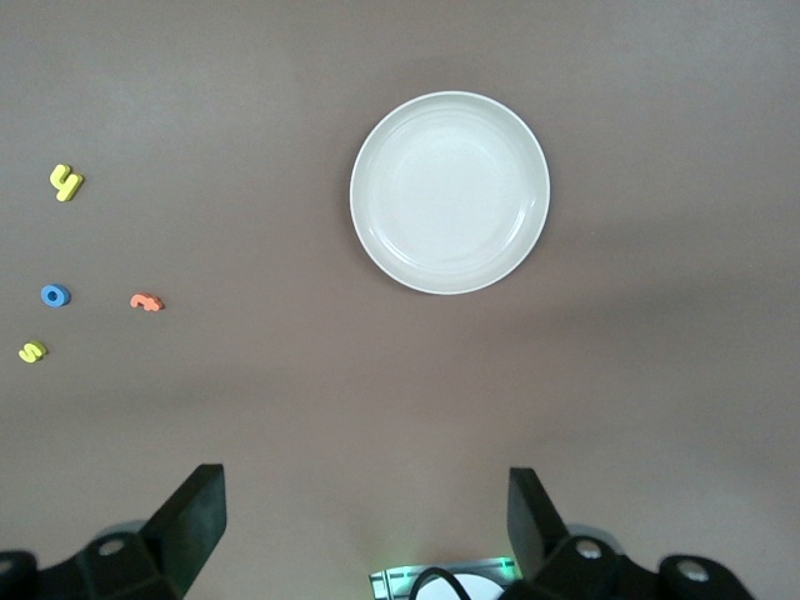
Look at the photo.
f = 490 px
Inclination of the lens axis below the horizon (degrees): 73
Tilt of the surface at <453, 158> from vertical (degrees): 89
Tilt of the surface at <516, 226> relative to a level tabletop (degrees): 23
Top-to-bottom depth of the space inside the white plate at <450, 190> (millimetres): 17
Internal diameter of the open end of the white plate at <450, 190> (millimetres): 187
